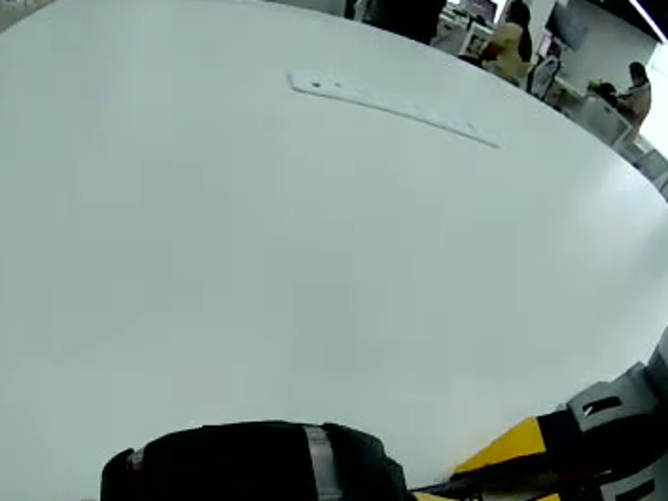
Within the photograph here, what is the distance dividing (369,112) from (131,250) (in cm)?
32.4

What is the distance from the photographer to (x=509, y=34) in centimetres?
283.2

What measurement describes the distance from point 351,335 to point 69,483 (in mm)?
150

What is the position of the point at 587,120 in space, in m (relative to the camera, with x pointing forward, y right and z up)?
(3.145, 2.459, 1.322)

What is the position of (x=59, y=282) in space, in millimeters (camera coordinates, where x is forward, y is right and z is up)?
(165, -135, -12)

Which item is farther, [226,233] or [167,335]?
[226,233]

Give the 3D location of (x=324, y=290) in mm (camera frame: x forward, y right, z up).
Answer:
(219, -5, -22)

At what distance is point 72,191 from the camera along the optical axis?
209 mm

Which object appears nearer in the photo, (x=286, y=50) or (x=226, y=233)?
(x=226, y=233)

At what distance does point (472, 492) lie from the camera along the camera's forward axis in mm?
154

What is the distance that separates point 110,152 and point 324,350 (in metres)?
0.202

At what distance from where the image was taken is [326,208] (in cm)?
27.3

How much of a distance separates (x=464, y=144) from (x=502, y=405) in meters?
0.351

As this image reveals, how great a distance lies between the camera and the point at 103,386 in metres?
0.139

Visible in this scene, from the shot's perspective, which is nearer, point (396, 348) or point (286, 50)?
point (396, 348)

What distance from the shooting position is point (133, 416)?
0.445 feet

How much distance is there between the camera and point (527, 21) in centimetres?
278.9

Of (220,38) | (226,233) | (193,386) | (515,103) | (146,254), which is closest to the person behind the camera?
(193,386)

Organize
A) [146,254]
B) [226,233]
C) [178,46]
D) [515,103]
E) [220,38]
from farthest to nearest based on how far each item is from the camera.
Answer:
[515,103] → [220,38] → [178,46] → [226,233] → [146,254]

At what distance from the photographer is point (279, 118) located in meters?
0.351

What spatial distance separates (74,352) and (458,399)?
0.193 meters

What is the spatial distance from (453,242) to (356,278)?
10.6cm

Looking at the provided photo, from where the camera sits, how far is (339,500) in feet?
0.225
